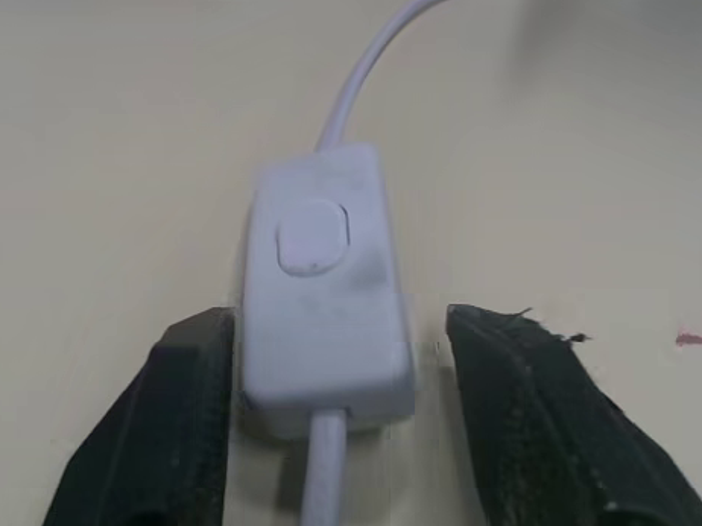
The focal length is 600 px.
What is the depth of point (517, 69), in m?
0.164
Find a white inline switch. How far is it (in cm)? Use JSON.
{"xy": [325, 323], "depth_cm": 9.1}
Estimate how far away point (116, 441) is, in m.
0.069
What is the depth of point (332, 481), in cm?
8.5
